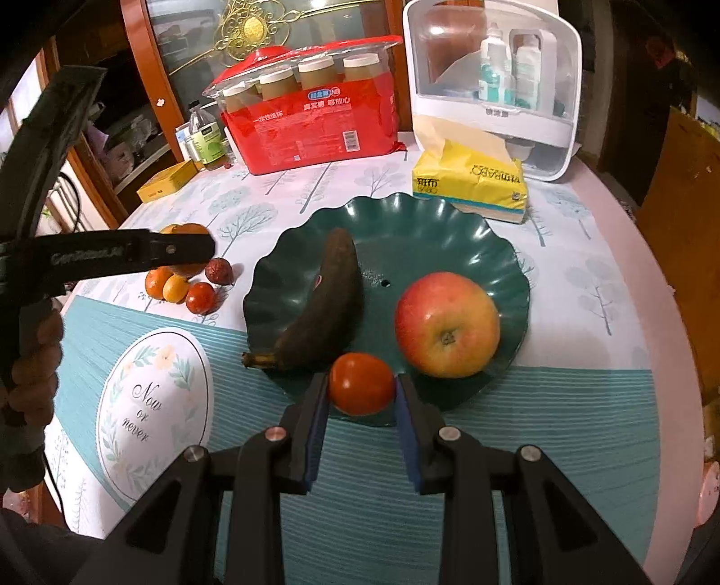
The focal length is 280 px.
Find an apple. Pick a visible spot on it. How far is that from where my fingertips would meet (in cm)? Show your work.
Where the fingertips would meet: pixel (363, 385), depth ≈ 12.9 cm
Apple: pixel (446, 317), depth ≈ 15.3 cm
Forward = object depth − fingertip depth = 15.3 − 12.9 = 2.4 cm
Right of the fingertips ≈ 4.8 cm
Down from the fingertips ≈ -3.2 cm
Distance = √(forward² + right² + down²) = √(2.4² + 4.8² + (-3.2)²) = 6.2 cm
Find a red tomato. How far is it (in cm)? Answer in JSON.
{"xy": [361, 386], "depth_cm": 11.0}
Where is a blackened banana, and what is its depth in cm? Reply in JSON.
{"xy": [323, 330], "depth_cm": 19.1}
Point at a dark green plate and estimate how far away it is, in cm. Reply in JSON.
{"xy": [406, 238], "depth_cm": 27.2}
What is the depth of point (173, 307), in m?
0.28
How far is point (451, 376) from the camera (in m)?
0.16
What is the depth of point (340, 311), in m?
0.20
